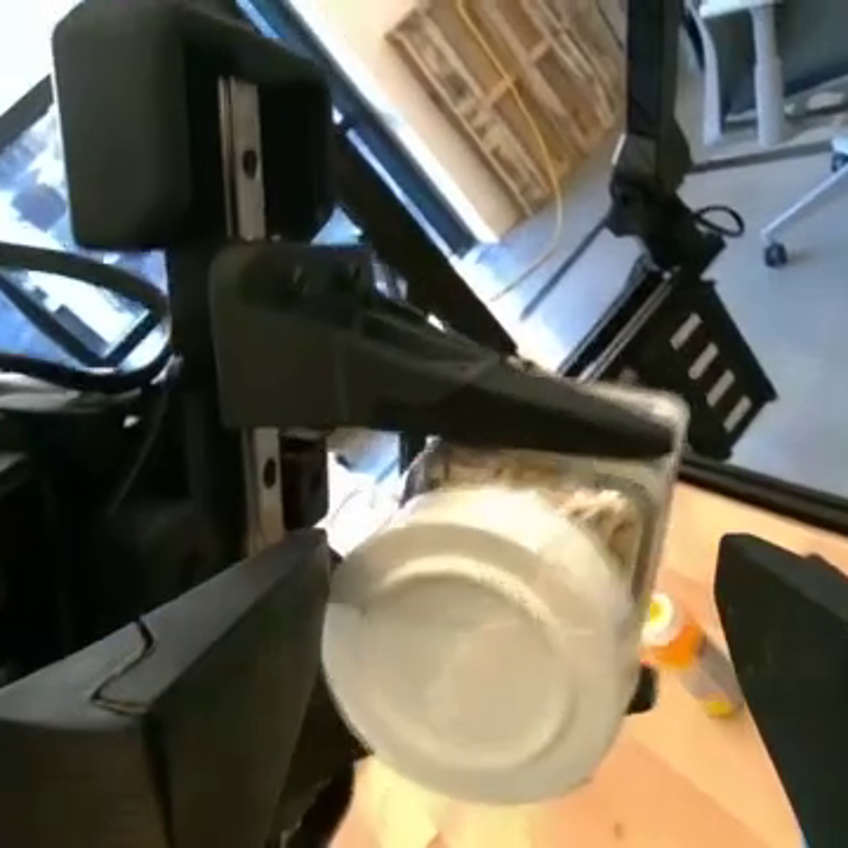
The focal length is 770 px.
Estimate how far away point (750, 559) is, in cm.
9.6
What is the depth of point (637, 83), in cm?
75.8
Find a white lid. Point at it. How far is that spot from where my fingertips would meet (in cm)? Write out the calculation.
Where the fingertips would meet: at (520, 564), depth ≈ 11.0 cm
White lid: at (477, 646), depth ≈ 10.8 cm
Forward = object depth - fingertip depth = 10.8 - 11.0 = -0.2 cm
Right of the fingertips ≈ -0.6 cm
Down from the fingertips ≈ 1.1 cm
Total distance = √(forward² + right² + down²) = √((-0.2)² + (-0.6)² + 1.1²) = 1.3 cm
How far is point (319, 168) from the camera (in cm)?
16.8
